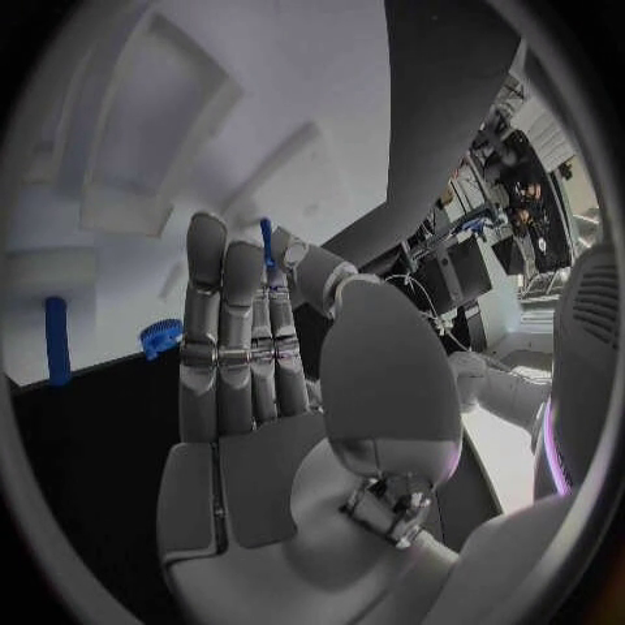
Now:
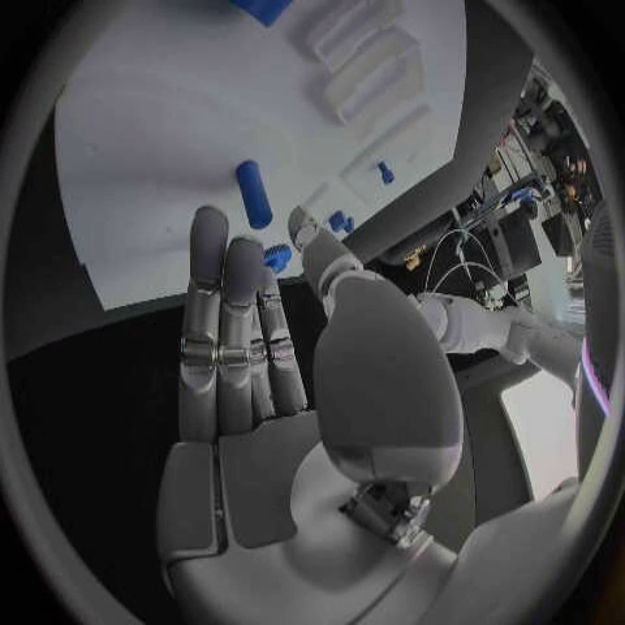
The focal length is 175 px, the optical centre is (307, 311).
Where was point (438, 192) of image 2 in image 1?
[375, 233]
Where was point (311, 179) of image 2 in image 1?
[154, 267]
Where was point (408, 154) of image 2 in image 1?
[303, 204]
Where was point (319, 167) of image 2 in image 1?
[155, 254]
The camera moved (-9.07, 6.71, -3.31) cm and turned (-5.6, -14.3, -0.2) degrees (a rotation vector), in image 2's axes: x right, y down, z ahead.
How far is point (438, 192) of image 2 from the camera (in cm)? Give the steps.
In image 1: (375, 233)
Lens distortion: too large to triangulate
Estimated depth ≈ 30.3 cm
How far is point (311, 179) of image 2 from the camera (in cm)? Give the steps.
In image 1: (154, 267)
Lens distortion: too large to triangulate
Estimated depth ≈ 15.4 cm
